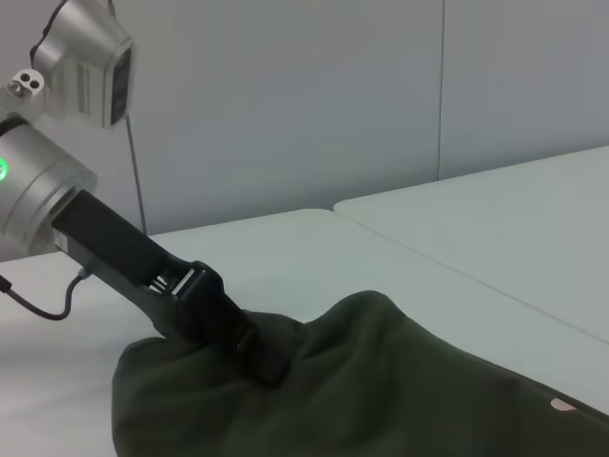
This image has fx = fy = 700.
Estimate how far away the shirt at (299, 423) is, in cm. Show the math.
True span ≈ 28.0 cm
Opposite edges: (113, 423), (606, 423)
Span in the image = 606 − 113 = 493 px
Distance = focal length × true span ÷ span in the image = 700 × 28.0 ÷ 493 = 39.8 cm
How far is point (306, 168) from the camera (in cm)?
83.9
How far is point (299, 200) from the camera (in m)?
0.85
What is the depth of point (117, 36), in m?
0.47
